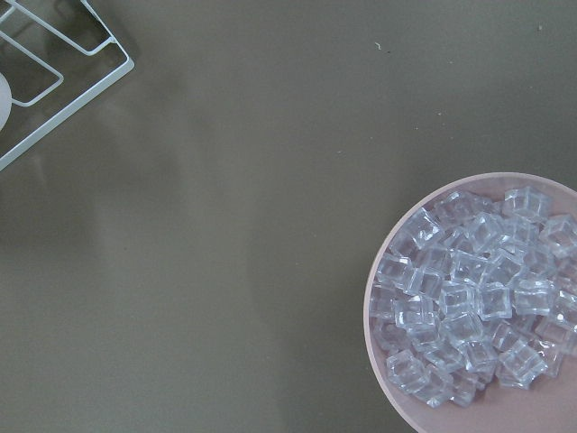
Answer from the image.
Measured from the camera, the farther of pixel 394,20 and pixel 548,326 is pixel 394,20.
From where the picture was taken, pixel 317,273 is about 38.2 cm away.
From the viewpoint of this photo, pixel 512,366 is 34.0 cm away.
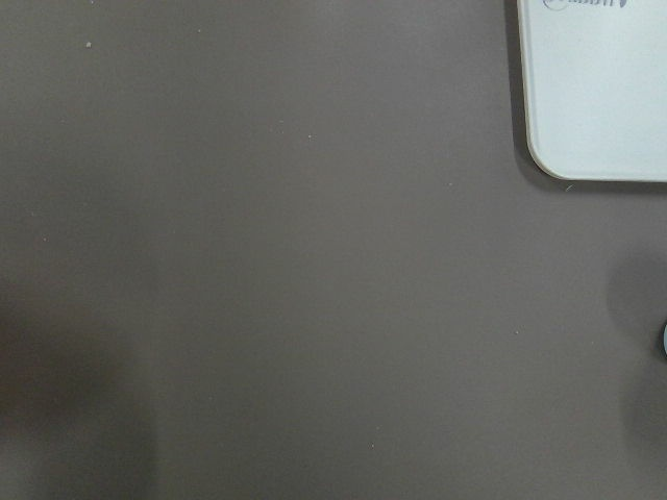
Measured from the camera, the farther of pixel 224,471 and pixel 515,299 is pixel 515,299.
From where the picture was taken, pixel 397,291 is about 37.4 cm away.
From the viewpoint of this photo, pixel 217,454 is 33.8 cm away.
